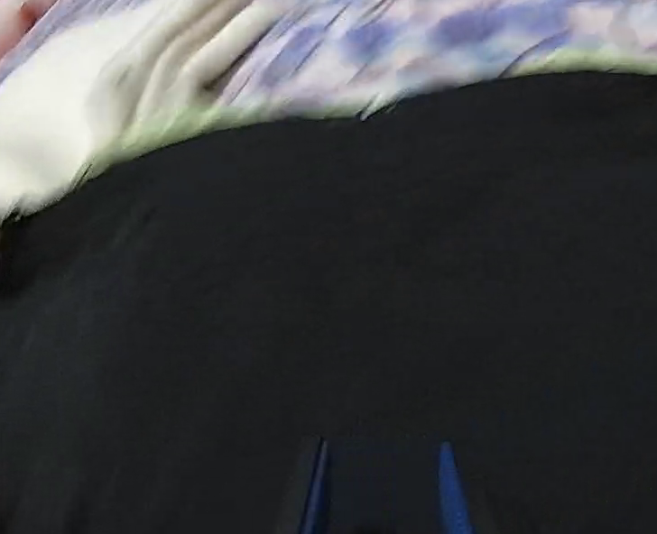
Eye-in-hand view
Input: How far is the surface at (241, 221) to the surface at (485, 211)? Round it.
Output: around 11 cm
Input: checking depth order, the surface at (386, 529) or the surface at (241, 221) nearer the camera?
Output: the surface at (386, 529)
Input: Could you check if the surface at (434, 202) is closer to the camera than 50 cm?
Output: yes
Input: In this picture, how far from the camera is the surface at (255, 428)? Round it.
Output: around 19 cm
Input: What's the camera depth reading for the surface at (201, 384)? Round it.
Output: around 21 cm
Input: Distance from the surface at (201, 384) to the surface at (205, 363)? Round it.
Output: around 1 cm
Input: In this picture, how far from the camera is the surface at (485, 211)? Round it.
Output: around 21 cm
